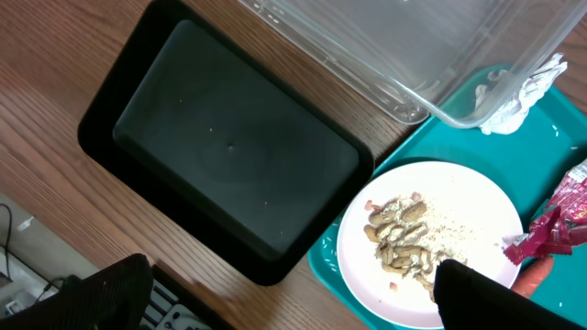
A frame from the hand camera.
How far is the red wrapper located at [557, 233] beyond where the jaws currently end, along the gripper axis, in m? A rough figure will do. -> 0.16 m.
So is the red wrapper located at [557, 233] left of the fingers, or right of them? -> Right.
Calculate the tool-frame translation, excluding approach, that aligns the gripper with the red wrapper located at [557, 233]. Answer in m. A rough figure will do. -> Right: 0.26 m / down: 0.12 m.
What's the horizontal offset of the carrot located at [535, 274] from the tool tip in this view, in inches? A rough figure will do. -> Right: 10 in.
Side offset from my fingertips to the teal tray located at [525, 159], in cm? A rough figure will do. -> Right: 24 cm.
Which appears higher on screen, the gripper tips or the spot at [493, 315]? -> The gripper tips.
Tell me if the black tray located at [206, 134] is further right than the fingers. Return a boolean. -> False
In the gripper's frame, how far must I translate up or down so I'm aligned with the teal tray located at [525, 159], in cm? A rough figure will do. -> Down: 6 cm.
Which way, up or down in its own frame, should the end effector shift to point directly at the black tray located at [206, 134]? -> Down.
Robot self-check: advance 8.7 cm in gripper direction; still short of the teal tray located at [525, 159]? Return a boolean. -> True
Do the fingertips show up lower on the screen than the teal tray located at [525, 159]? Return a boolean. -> True.
